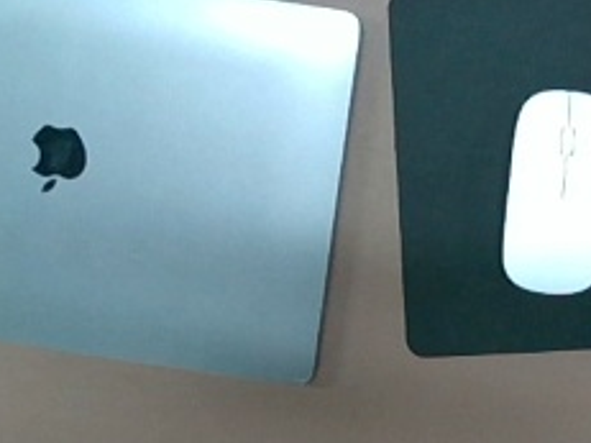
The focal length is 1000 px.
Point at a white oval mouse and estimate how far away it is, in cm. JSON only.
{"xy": [564, 154], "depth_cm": 55.3}
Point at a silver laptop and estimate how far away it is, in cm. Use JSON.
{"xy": [62, 160], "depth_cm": 54.3}
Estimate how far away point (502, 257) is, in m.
0.561
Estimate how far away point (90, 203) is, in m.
0.546
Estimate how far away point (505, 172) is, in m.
0.555
